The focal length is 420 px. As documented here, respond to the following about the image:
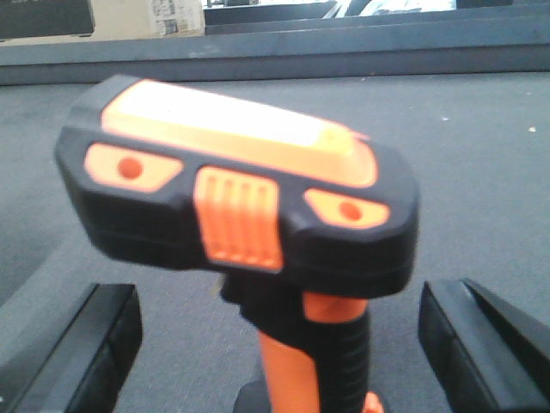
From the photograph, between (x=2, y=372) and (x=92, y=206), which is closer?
(x=2, y=372)

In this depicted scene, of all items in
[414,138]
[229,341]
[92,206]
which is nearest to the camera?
[92,206]

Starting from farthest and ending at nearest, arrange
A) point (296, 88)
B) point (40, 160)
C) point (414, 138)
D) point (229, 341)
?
point (296, 88) → point (40, 160) → point (414, 138) → point (229, 341)

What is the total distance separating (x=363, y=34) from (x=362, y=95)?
115 mm

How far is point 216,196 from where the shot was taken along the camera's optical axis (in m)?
0.11

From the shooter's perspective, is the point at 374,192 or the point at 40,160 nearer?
the point at 374,192

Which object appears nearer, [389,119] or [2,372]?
[2,372]

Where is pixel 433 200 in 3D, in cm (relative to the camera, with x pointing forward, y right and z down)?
(38.9, 14.1, 0.5)

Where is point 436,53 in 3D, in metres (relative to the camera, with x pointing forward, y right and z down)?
(0.665, 0.245, -0.216)

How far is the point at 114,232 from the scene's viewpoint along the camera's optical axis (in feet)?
0.38

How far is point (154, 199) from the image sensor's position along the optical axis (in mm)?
110

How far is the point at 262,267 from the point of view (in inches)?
4.79

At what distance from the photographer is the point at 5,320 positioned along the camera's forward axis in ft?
1.03

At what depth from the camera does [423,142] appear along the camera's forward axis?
488 mm

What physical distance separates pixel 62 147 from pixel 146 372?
19.8 cm

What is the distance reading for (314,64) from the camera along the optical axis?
714 mm

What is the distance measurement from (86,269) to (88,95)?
0.878 feet

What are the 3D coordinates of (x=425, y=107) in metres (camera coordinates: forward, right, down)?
(0.573, 0.197, -0.116)

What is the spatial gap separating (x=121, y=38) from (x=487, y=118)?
628mm

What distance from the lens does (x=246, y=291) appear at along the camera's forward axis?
15.4 centimetres

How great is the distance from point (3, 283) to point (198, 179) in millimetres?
320

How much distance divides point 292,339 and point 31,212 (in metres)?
0.38

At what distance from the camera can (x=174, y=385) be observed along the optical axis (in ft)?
0.83
